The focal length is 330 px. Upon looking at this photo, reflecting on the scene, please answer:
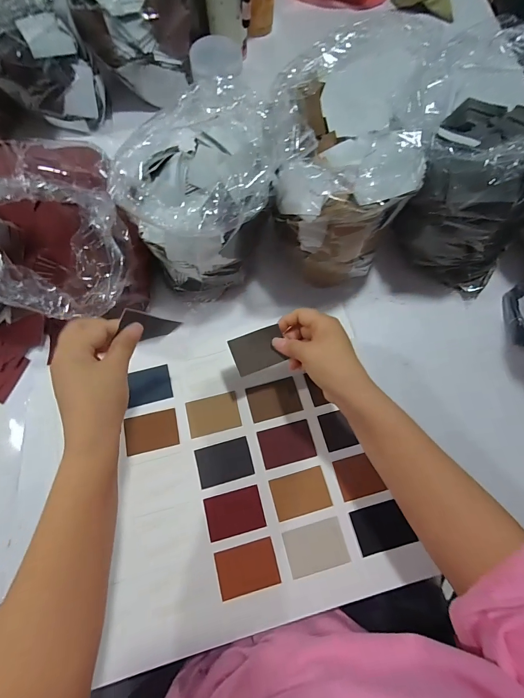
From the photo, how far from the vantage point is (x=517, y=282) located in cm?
49.1

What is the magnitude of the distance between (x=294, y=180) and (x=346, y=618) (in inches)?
20.13

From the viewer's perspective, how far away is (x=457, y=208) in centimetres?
38.2

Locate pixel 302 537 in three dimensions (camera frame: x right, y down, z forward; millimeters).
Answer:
(48, 223, 385)

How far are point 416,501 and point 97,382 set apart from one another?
0.316 m

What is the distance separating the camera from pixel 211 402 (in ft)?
1.449

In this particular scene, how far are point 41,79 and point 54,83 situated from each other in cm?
1.8

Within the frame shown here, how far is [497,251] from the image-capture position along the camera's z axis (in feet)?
1.556

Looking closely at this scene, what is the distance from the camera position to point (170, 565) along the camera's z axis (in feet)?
1.217

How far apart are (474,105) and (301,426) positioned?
47.2cm

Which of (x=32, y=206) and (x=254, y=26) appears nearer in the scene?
(x=32, y=206)

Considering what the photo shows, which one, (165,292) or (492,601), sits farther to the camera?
(165,292)

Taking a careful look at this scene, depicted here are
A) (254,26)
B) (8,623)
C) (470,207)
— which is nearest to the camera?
(8,623)

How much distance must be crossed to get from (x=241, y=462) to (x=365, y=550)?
174 mm

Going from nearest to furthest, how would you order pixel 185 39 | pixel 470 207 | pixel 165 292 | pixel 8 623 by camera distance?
1. pixel 8 623
2. pixel 470 207
3. pixel 165 292
4. pixel 185 39

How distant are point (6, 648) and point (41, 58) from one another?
0.727 m

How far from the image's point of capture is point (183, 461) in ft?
1.355

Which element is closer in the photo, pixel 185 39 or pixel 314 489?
pixel 314 489

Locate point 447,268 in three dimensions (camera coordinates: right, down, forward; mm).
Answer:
(273, -119, 481)

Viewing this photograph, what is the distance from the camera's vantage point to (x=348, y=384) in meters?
0.329

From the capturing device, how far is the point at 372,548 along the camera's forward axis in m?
0.375

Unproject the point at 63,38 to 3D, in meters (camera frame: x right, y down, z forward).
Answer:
(-0.312, -0.490, 0.515)

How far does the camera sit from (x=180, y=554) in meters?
0.375
